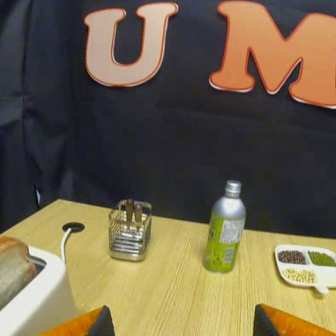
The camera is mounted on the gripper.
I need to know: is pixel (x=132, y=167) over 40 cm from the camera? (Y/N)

Y

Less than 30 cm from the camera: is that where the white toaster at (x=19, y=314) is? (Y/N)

Y

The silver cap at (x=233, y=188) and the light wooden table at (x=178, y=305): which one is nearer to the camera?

the light wooden table

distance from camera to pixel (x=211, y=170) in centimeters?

approx. 78 cm

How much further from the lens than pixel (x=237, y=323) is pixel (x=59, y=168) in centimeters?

approx. 63 cm

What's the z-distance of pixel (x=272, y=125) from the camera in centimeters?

approx. 70 cm

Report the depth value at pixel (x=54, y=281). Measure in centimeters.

approx. 21 cm

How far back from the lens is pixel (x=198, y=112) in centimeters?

approx. 75 cm

